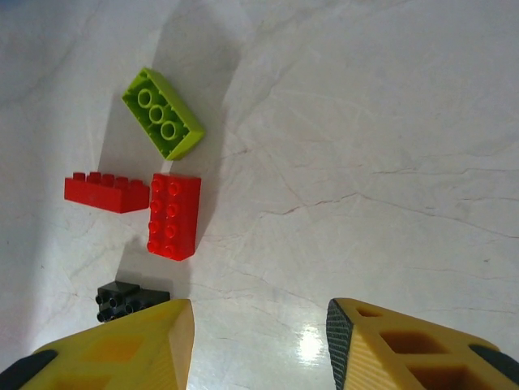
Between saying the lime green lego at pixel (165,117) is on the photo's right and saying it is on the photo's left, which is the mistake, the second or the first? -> the first
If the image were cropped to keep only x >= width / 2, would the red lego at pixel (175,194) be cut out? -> yes
